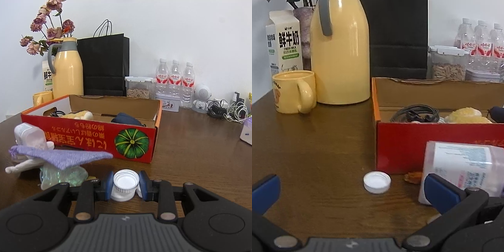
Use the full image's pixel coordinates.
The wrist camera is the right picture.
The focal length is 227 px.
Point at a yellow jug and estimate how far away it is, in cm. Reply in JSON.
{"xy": [339, 51], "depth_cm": 47.3}
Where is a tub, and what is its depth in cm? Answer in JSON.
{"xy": [463, 169], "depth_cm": 18.2}
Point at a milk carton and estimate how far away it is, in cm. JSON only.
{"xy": [284, 45], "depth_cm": 54.9}
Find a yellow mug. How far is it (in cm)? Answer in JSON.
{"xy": [293, 92], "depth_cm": 45.4}
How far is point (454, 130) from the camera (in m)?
0.24
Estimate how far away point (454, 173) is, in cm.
18.5
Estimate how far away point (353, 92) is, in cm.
51.2
